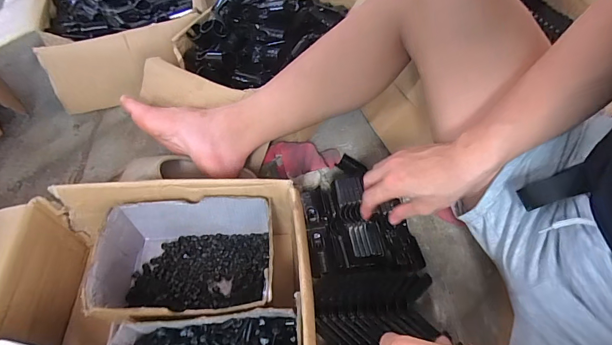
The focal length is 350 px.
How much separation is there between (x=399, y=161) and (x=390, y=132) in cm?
23.9

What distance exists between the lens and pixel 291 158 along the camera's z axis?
613mm

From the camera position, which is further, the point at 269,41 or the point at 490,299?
the point at 269,41

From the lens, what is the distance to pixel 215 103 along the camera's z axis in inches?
23.10

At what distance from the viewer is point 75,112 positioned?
0.706 metres

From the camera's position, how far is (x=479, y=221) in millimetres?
458

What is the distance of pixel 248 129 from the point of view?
0.532 meters

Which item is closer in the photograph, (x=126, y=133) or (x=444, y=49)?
(x=444, y=49)

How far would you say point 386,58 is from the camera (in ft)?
1.634

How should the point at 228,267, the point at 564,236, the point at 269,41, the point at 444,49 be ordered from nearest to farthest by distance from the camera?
1. the point at 564,236
2. the point at 444,49
3. the point at 228,267
4. the point at 269,41

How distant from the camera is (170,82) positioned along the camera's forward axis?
608 millimetres

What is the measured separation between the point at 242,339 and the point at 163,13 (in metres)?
0.672

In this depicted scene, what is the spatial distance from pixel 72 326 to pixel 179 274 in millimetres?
149

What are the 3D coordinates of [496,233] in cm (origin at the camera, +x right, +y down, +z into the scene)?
(23.6, 7.6, 44.2)

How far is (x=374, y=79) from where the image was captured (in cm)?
51.7

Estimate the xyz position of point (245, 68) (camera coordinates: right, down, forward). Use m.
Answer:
(-0.112, -0.191, 0.648)

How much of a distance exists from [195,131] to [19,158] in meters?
0.374

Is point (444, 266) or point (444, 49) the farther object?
point (444, 266)

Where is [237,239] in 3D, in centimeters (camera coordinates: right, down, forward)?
(-10.3, 10.0, 52.9)

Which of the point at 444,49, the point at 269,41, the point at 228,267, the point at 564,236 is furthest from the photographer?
the point at 269,41

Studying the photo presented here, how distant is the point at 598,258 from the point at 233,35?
24.00 inches

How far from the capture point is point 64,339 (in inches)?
17.71

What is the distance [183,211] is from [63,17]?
583 millimetres
